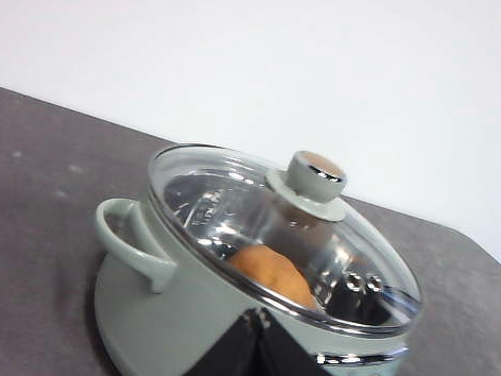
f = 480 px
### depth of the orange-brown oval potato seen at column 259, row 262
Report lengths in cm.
39.0 centimetres

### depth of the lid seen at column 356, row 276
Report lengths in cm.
44.7 centimetres

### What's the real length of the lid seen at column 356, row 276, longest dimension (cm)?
23.5 centimetres

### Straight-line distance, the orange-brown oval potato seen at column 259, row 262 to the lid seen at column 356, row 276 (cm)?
10.8 centimetres

